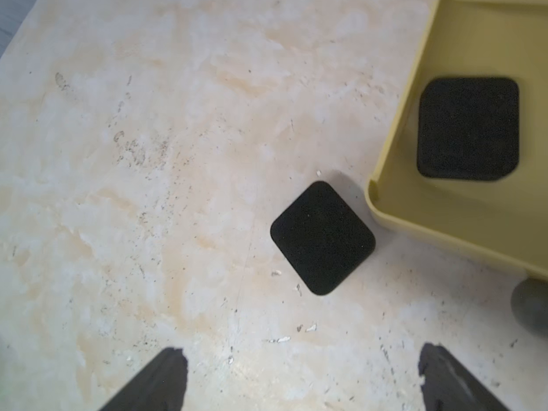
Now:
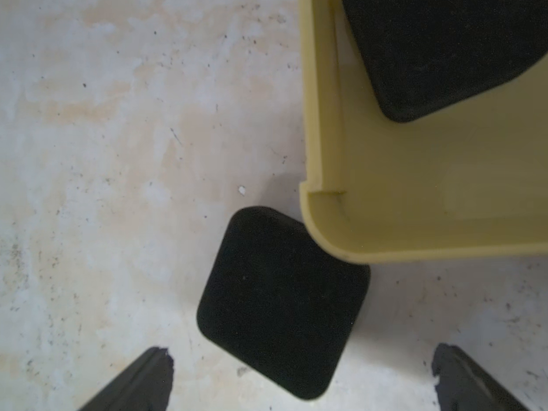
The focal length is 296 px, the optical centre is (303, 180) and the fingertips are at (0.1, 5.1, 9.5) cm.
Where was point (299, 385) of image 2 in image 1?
[314, 284]
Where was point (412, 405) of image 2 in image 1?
[367, 335]
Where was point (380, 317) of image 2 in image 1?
[369, 277]
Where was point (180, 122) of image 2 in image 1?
[298, 119]
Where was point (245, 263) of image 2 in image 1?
[311, 209]
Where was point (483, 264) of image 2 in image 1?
[438, 274]
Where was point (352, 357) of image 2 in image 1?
[344, 292]
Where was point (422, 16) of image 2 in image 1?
[455, 127]
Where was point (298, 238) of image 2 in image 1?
[346, 208]
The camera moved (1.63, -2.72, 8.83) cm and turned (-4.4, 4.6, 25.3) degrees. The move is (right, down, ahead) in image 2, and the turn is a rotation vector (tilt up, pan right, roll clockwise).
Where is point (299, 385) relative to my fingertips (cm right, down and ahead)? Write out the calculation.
In image 1: (314, 284)
Lens distortion: small
Corrected for the turn = (314, 284) rotated by (4.4, -4.6, -25.3) degrees = (328, 250)
Shift in y = 250 − 385 = -135 px
Pixels from centre = 250 − 180 = 70 px
Depth = (focal length × move down − pixels from centre × move ahead) ÷ shift = (296 × (-2.72) − 70 × 8.83) ÷ (-135) = (-805.12 − 618.1) ÷ (-135) = -1423.22 ÷ (-135) = 10.5 cm
Right of the camera ≈ -0.2 cm
Down from the camera ≈ 6.8 cm
From the fingertips = (right, down, depth) − fingertips = (-0.2, 6.8, 10.5) − (0.1, 5.1, 9.5) = (-0.3, 1.7, 1.0) cm
Between the fingers? no
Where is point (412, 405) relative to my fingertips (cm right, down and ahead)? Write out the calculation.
In image 1: (367, 335)
Lens distortion: small
Corrected for the turn = (367, 335) rotated by (4.4, -4.6, -25.3) degrees = (393, 270)
Shift in y = 270 − 405 = -135 px
Pixels from centre = 270 − 180 = 90 px
Depth = (focal length × move down − pixels from centre × move ahead) ÷ shift = (296 × (-2.72) − 90 × 8.83) ÷ (-135) = (-805.12 − 794.7) ÷ (-135) = -1599.82 ÷ (-135) = 11.9 cm
Right of the camera ≈ 4.4 cm
Down from the camera ≈ 8.4 cm
From the fingertips = (right, down, depth) − fingertips = (4.4, 8.4, 11.9) − (0.1, 5.1, 9.5) = (4.3, 3.3, 2.4) cm
Between the fingers? no
